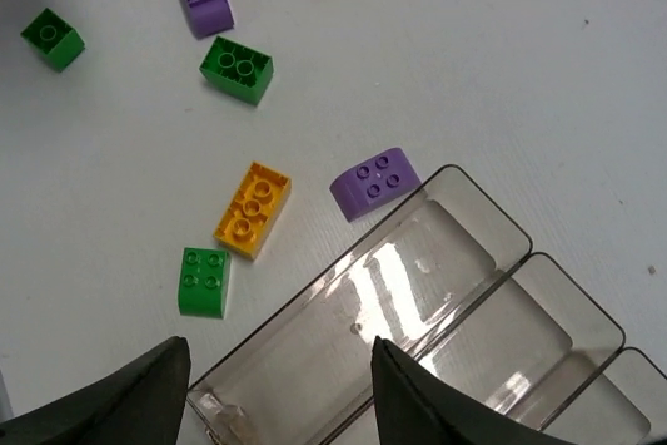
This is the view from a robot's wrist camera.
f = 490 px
> To pan the camera from the purple brick @ (384, 176) toward the orange-yellow lego @ (245, 225), which way should it not turn, left or right?
[A] left
[B] right
B
> Which of the green brick @ (238, 69) or the purple brick @ (384, 176) would a wiper moving downward from the image's top border reach sooner?
[A] the purple brick
[B] the green brick
B
> Reading the picture like a line of English text, which of the purple brick @ (384, 176) or the green brick @ (238, 69) would you reach first?
[A] the purple brick
[B] the green brick
B
